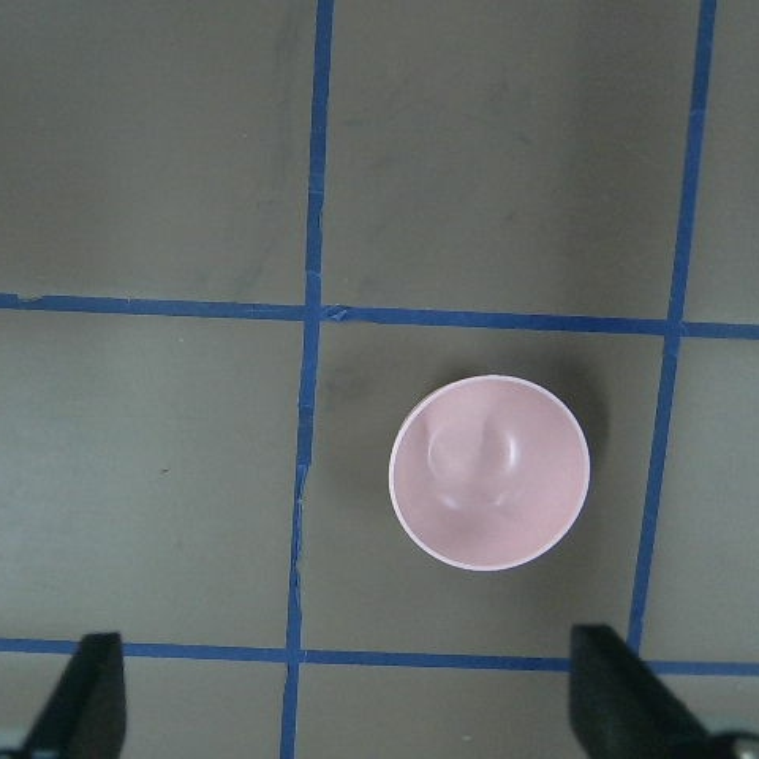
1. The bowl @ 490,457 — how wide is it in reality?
Best guess: 12 cm.
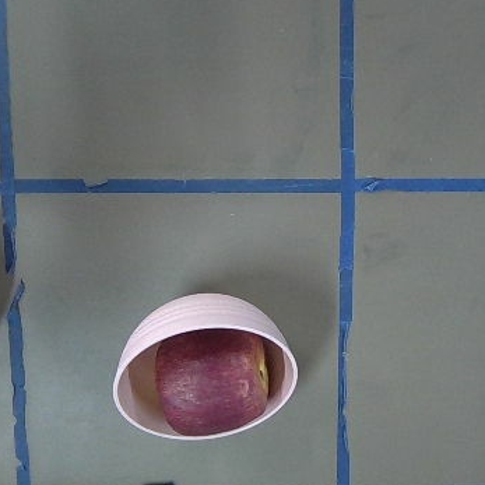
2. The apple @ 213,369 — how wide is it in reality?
Best guess: 7 cm.
